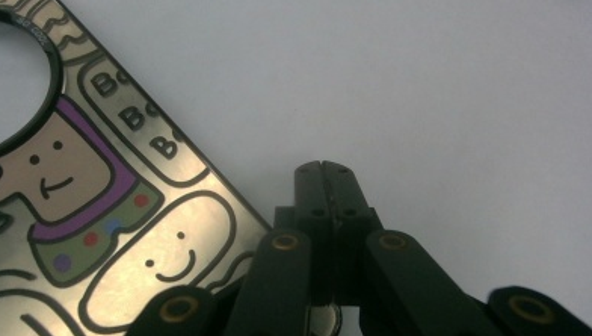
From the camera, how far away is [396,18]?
0.148 meters

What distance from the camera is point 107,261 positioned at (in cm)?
7.7

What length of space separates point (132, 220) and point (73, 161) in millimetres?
24

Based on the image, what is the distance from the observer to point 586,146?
0.144 m

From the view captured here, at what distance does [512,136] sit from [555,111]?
1.13 inches

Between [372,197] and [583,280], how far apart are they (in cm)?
8.5

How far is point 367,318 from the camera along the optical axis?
0.071m

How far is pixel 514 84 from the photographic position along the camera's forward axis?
0.148 metres

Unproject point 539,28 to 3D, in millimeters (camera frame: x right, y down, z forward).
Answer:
(120, -69, 163)

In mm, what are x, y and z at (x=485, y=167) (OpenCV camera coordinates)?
(75, 0, 131)

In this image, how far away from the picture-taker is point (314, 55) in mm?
134

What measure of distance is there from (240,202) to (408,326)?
0.193 feet

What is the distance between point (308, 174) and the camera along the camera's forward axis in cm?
9.1

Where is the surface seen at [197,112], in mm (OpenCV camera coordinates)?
(-36, -20, 117)

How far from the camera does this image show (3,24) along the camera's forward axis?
0.377 ft

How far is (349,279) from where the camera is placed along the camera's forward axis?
2.94 inches

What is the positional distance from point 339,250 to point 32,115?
10.9 centimetres

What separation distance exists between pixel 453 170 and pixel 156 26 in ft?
0.420

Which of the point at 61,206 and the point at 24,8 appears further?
the point at 24,8

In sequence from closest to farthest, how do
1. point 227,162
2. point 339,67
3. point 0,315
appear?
point 0,315, point 227,162, point 339,67

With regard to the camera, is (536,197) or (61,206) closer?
(61,206)

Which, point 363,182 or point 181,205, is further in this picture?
point 363,182

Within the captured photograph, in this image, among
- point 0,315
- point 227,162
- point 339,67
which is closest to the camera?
point 0,315
